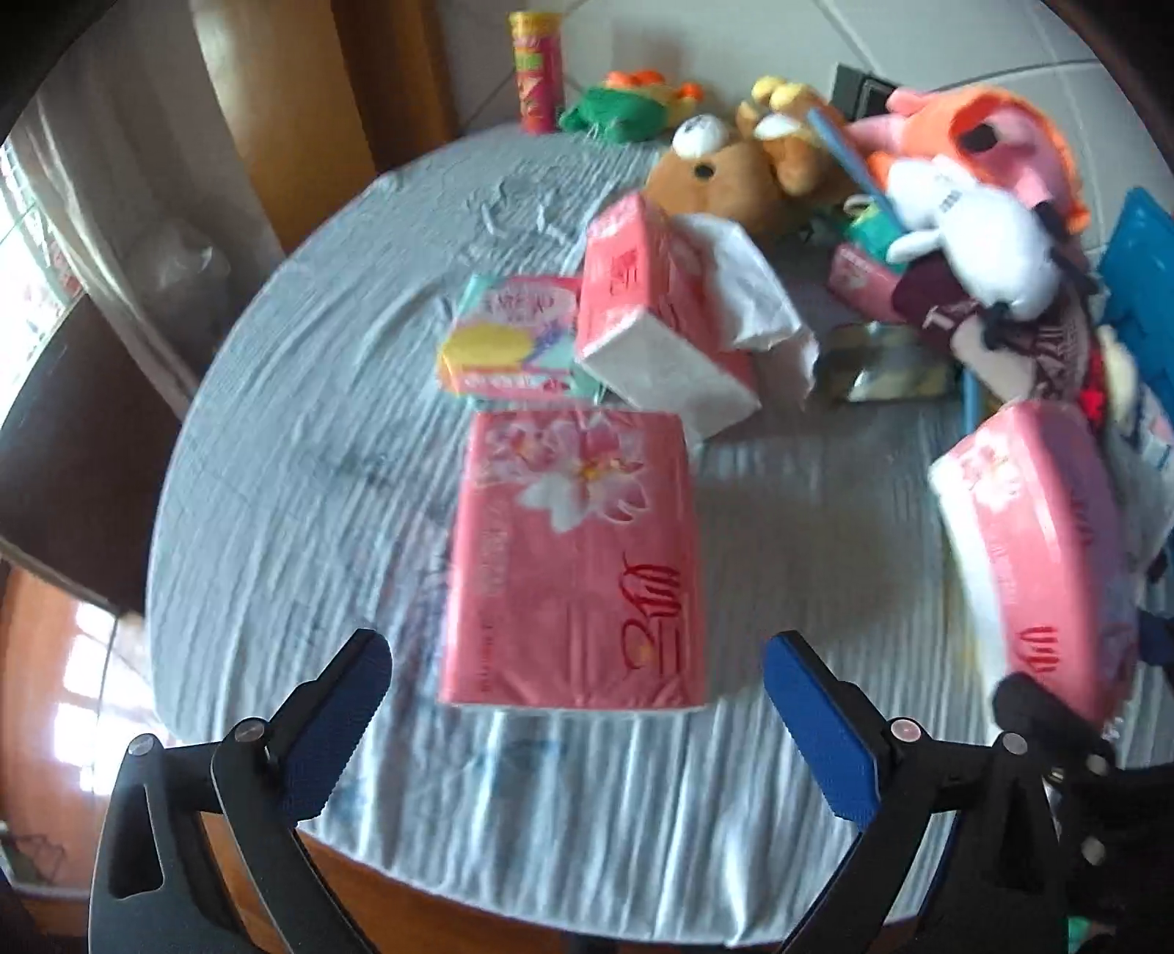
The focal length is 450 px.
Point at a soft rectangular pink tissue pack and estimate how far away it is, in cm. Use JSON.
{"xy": [572, 588], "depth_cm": 13.9}
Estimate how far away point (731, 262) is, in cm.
18.3
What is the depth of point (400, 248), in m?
0.341
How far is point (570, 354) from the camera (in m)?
0.207
